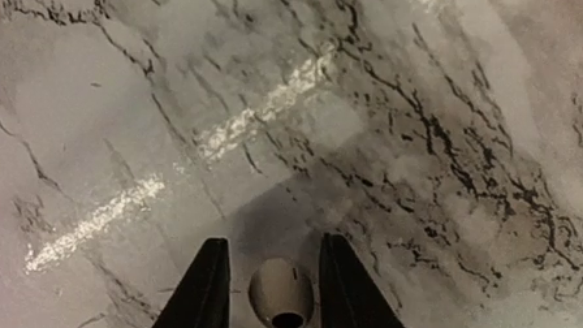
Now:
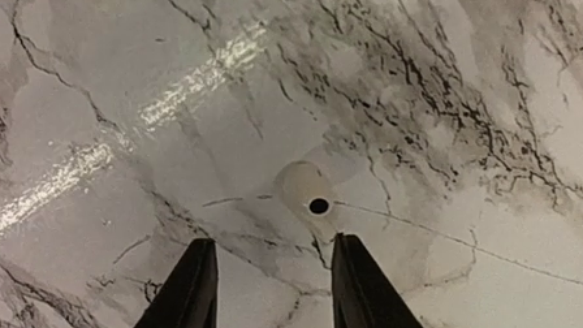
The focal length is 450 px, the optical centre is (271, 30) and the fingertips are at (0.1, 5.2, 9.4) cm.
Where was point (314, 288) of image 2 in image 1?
out of view
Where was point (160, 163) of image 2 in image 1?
[106, 234]
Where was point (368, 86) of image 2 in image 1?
[371, 157]
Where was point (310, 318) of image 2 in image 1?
out of view
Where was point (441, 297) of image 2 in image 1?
out of view
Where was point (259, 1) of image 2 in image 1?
[213, 35]
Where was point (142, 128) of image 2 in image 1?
[83, 190]
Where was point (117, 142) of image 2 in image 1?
[60, 204]
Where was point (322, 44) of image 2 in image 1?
[301, 97]
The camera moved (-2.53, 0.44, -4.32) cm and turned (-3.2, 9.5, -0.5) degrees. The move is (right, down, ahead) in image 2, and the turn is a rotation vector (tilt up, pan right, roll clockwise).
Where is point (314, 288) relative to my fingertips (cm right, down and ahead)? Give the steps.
In image 1: out of view, so can't triangulate
Estimated depth ≈ 14.7 cm
Right of the camera ≈ 1.6 cm
Down from the camera ≈ 9.5 cm
Offset = (right, down, depth) − fingertips = (1.6, 9.5, 14.7) − (0.1, 5.2, 9.4) = (1.5, 4.3, 5.3) cm
Between the fingers? no
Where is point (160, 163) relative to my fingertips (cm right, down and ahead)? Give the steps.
In image 1: (106, 234)
Lens distortion: too large to triangulate
Estimated depth ≈ 14.6 cm
Right of the camera ≈ -3.8 cm
Down from the camera ≈ 4.5 cm
Offset = (right, down, depth) − fingertips = (-3.8, 4.5, 14.6) − (0.1, 5.2, 9.4) = (-3.9, -0.7, 5.2) cm
Between the fingers? no
